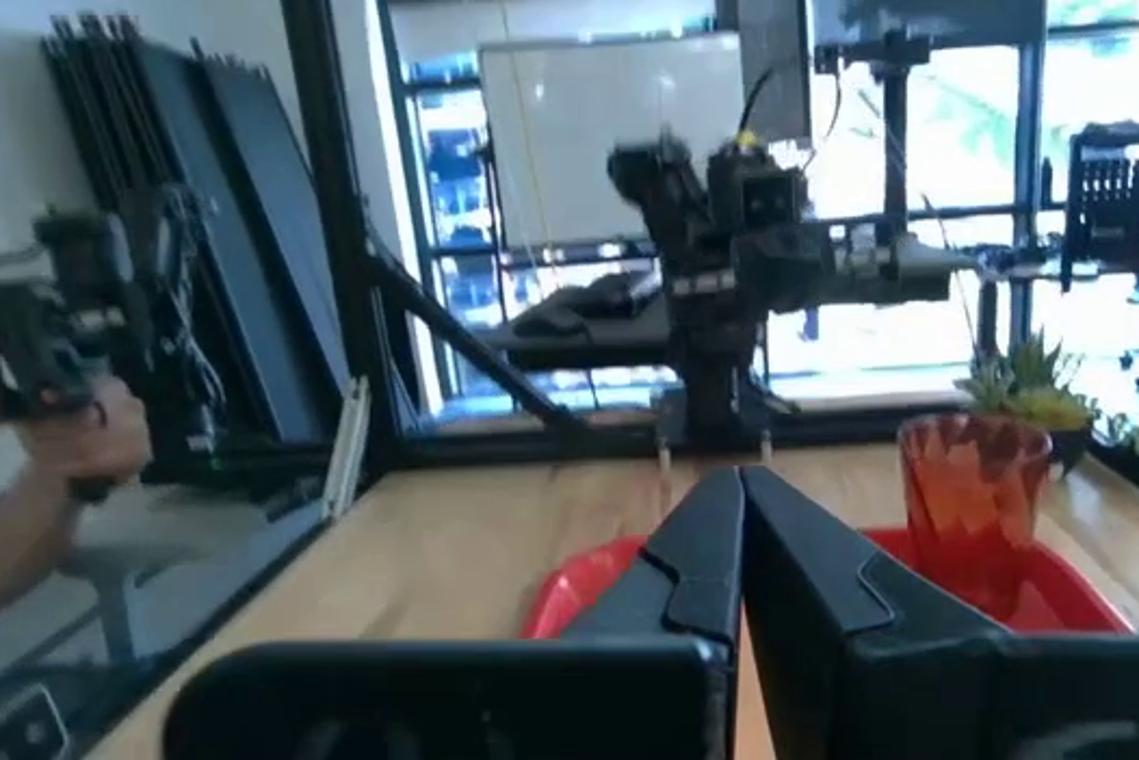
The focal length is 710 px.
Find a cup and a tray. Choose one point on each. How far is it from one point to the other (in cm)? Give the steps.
Cup: pixel (975, 457), depth ≈ 47.3 cm
Tray: pixel (1062, 600), depth ≈ 44.7 cm
Gap across the image ≈ 9.9 cm
Depth gap = 47.3 − 44.7 = 2.6 cm
Straight-line distance = √(gap across the image² + depth gap²) = √(9.9² + 2.6²) = 10.2 cm
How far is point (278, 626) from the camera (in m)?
0.493
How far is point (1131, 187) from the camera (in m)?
2.186
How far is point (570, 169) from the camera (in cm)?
296.5
